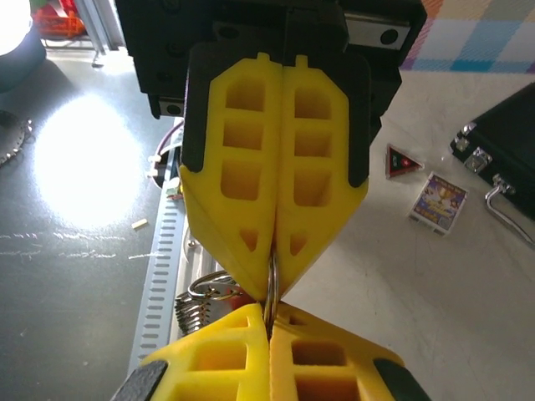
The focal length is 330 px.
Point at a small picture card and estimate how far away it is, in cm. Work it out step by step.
Pixel: (440, 202)
Endpoints: (419, 194), (458, 215)
Apparent size = √((458 − 419)² + (215 − 194)²) = 44 px
Physical size ≈ 6.0 cm
Distance = focal length × physical size / apparent size = 330 × 6.0 / 44 = 45.0 cm
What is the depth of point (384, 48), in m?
0.121
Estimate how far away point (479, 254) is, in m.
0.453
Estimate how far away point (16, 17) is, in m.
0.494
